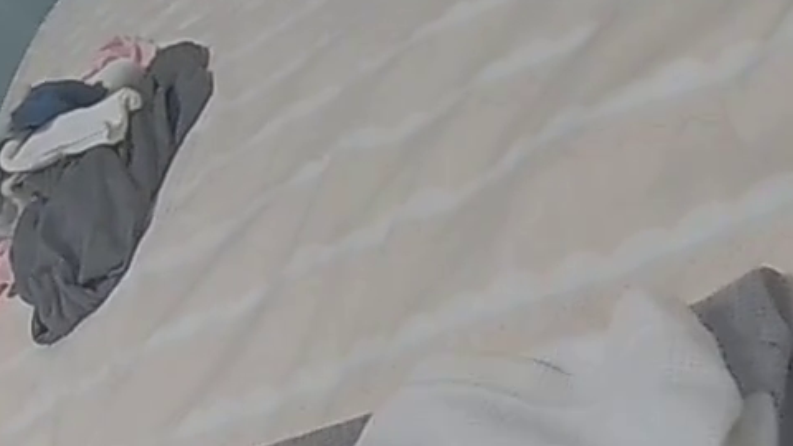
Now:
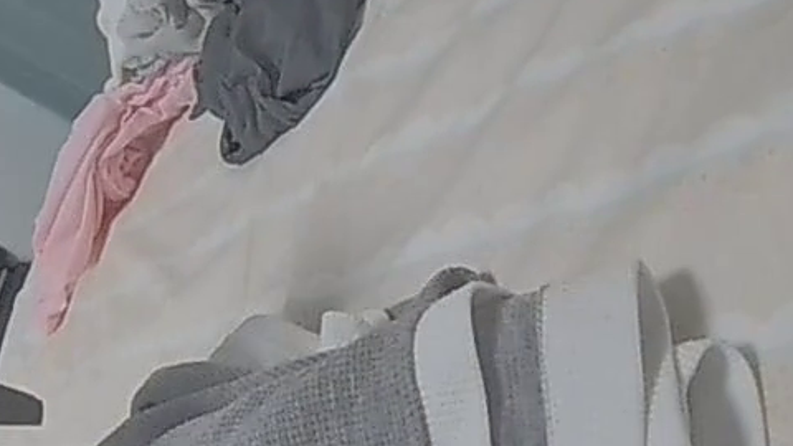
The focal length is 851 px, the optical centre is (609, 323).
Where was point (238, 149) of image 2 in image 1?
[46, 331]
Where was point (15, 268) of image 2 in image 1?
out of view
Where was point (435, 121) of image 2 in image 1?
[205, 312]
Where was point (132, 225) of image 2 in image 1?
out of view
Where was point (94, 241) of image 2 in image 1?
out of view
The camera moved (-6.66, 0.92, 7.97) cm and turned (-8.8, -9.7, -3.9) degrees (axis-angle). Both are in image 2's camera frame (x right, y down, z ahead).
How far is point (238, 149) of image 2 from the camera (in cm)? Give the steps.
In image 1: (46, 331)
Lens distortion: too large to triangulate
Estimated depth ≈ 61.0 cm
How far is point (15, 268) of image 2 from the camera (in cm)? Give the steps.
In image 1: out of view, so can't triangulate
Estimated depth ≈ 215.3 cm
